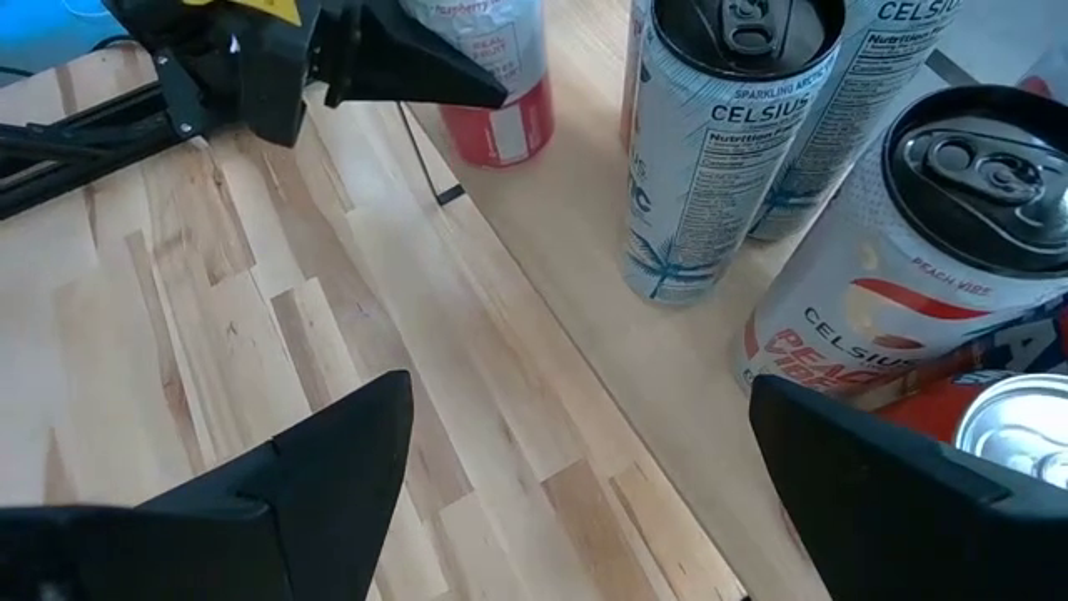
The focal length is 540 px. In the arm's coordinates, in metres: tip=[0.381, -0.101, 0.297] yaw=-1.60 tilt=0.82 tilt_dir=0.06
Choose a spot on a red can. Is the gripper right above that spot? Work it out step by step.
Red can: pixel (928, 411)
Spot straight below the gripper: (599, 517)
Gap right in the image ≈ 0.093 m
Gap up in the image ≈ 0.008 m
Image right, in the arm's axes = (cos(yaw), sin(yaw)) = (cos(-1.60), sin(-1.60)) = (-0.029, -1.000)
Image up, in the arm's axes = (-sin(yaw), cos(yaw)) = (1.000, -0.029)
Move = gap right × image right + gap up × image up = 0.093 × (-0.029, -1.000) + 0.008 × (1.000, -0.029) = (0.005, -0.093) m
Goal = tip + move = (0.381, -0.101) + (0.005, -0.093) = (0.386, -0.194) m
Distance to move = √(0.005² + (-0.093)²) = 0.093 m
Lined up (within 0.02 m)? 0.093 ≥ 0.02, so no
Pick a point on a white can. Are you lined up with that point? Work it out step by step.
White can: pixel (928, 257)
Spot straight below the gripper: (599, 517)
Gap right in the image ≈ 0.079 m
Gap up in the image ≈ 0.033 m
Image right, in the arm's axes = (cos(yaw), sin(yaw)) = (cos(-1.60), sin(-1.60)) = (-0.029, -1.000)
Image up, in the arm's axes = (-sin(yaw), cos(yaw)) = (1.000, -0.029)
Move = gap right × image right + gap up × image up = 0.079 × (-0.029, -1.000) + 0.033 × (1.000, -0.029) = (0.031, -0.080) m
Goal = tip + move = (0.381, -0.101) + (0.031, -0.080) = (0.412, -0.181) m
Distance to move = √(0.031² + (-0.080)²) = 0.086 m
Lined up (within 0.02 m)? 0.086 ≥ 0.02, so no
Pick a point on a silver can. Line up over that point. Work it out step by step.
Silver can: pixel (736, 72)
Spot straight below the gripper: (599, 517)
Gap right in the image ≈ 0.041 m
Gap up in the image ≈ 0.089 m
Image right, in the arm's axes = (cos(yaw), sin(yaw)) = (cos(-1.60), sin(-1.60)) = (-0.029, -1.000)
Image up, in the arm's axes = (-sin(yaw), cos(yaw)) = (1.000, -0.029)
Move = gap right × image right + gap up × image up = 0.041 × (-0.029, -1.000) + 0.089 × (1.000, -0.029) = (0.088, -0.044) m
Goal = tip + move = (0.381, -0.101) + (0.088, -0.044) = (0.469, -0.145) m
Distance to move = √(0.088² + (-0.044)²) = 0.098 m
Lined up to begin with (within 0.02 m)? 0.098 ≥ 0.02, so no
